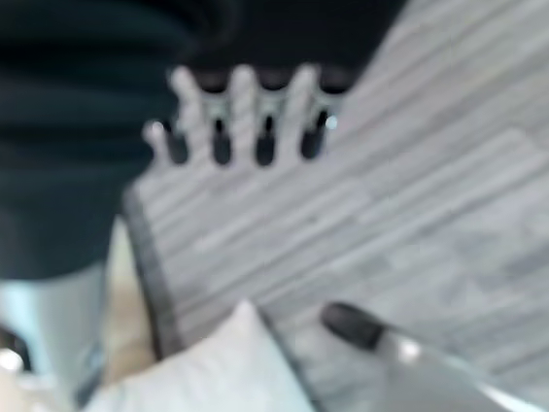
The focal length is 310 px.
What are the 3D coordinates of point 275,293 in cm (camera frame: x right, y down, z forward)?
(0.1, 17.3, 60.0)

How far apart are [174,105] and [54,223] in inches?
1.54

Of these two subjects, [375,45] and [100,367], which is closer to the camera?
[375,45]

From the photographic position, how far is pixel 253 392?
0.463 metres

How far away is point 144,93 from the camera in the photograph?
0.210ft

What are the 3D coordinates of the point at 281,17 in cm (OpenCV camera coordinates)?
(0.1, -4.2, 7.0)

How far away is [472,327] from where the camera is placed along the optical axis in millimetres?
507

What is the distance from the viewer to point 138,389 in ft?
1.390

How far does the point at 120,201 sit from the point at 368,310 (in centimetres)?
54.0

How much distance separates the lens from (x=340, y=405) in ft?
1.717

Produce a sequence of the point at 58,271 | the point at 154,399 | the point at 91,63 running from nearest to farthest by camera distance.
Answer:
the point at 91,63
the point at 58,271
the point at 154,399

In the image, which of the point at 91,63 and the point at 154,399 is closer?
the point at 91,63

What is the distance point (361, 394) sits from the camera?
20.49 inches

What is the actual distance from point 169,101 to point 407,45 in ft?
2.261

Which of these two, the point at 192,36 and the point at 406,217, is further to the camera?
the point at 406,217

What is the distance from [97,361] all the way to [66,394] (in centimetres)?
1.5

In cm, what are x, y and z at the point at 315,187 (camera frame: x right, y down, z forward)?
(8.1, -3.8, 62.5)

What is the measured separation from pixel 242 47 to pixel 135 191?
2.534 ft

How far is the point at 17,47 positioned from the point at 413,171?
60.6 centimetres

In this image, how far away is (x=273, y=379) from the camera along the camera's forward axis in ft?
1.608

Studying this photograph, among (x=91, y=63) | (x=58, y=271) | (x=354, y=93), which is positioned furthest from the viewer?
(x=354, y=93)

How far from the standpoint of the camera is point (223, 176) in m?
0.695

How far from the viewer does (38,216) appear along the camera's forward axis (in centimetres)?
6.3
